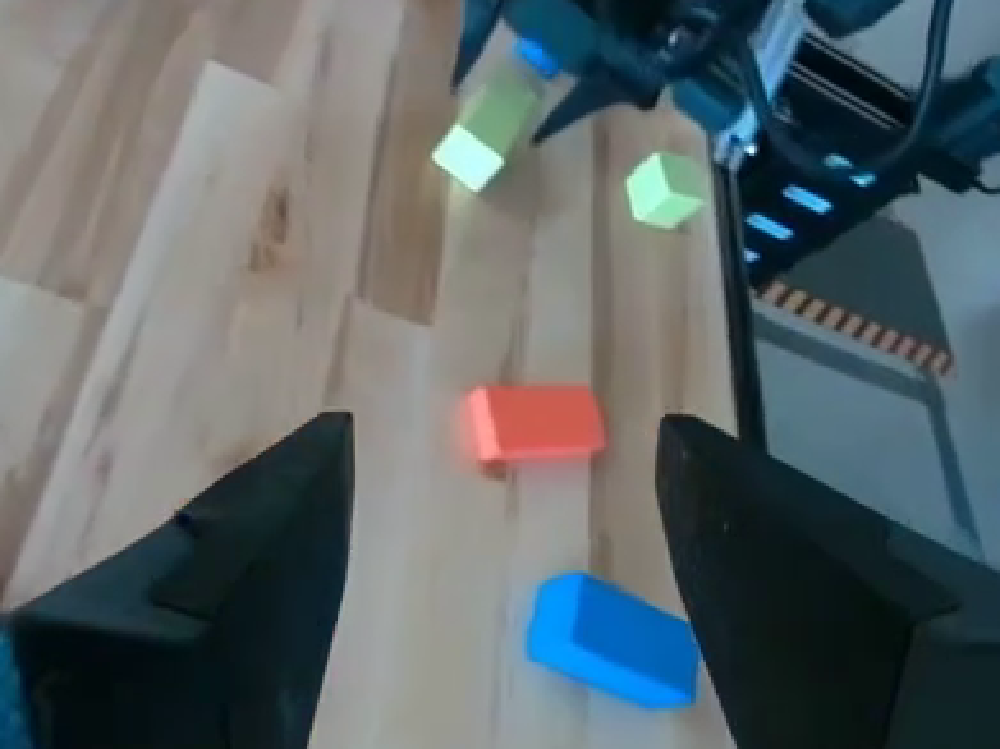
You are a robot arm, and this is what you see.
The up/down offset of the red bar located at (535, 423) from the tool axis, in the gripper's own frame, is 11.7 cm down.
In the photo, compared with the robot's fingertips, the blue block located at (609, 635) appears lower.
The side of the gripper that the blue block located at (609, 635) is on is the right.
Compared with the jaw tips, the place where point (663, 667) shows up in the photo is lower.
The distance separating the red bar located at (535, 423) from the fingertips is 26.4 cm.
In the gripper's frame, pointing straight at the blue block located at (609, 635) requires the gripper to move down.
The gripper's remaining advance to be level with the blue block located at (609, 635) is 16.0 cm.
